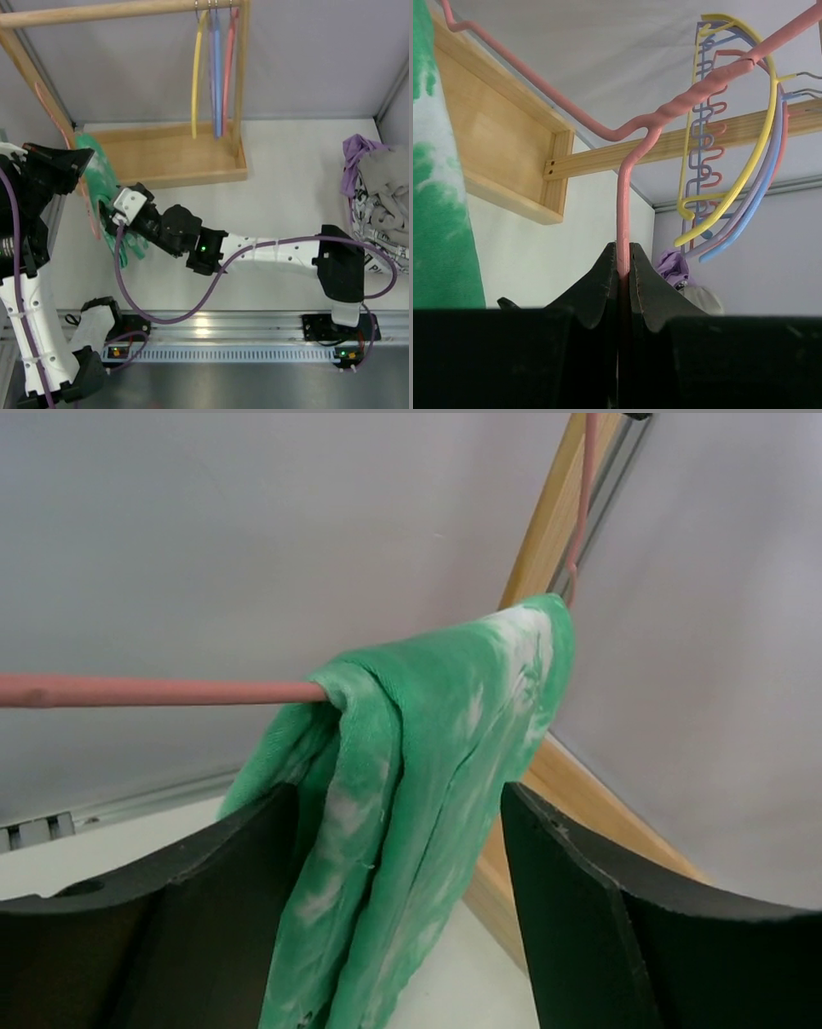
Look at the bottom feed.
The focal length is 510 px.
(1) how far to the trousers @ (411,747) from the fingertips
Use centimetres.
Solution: 1.8cm.
